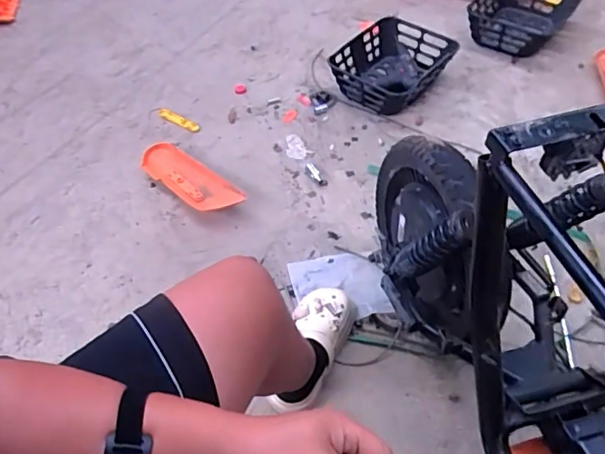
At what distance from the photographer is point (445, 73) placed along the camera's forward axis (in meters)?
1.73

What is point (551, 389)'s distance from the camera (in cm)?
75.2

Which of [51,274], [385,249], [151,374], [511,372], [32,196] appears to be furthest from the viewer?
[32,196]

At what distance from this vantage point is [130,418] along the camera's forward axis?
0.40 m

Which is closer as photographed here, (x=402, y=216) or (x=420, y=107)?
(x=402, y=216)

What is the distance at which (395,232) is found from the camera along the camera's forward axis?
1.05 meters

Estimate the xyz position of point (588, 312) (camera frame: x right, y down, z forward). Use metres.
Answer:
(0.618, 0.187, 1.193)

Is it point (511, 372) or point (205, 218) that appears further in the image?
point (205, 218)

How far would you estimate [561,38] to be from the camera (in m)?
1.82

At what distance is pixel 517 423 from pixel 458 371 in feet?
1.27

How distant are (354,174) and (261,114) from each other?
14.53 inches

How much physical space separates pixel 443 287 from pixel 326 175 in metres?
0.60

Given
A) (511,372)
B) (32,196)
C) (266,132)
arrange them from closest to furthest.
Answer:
(511,372), (32,196), (266,132)

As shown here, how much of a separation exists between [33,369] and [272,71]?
1.46m

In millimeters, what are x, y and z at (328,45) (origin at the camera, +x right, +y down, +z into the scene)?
(87, -631, 1809)

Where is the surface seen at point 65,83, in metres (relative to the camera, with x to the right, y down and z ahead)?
(-0.780, -0.473, 1.613)

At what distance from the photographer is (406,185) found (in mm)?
1003

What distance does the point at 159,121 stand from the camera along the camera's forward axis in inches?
60.71

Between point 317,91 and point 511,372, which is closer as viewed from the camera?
point 511,372

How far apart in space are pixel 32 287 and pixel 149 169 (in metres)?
0.44

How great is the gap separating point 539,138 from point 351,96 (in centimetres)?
110.0

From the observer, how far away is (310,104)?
5.296 ft

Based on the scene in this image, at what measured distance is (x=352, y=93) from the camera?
5.277 feet
